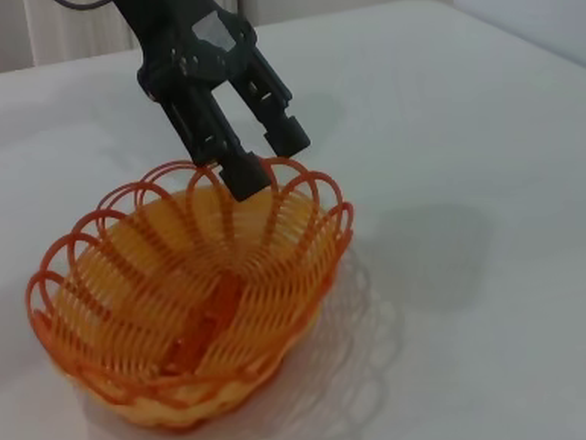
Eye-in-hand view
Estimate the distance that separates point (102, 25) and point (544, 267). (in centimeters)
About 154.2 cm.
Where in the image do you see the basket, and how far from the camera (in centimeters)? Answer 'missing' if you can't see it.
(191, 297), 42.0 cm
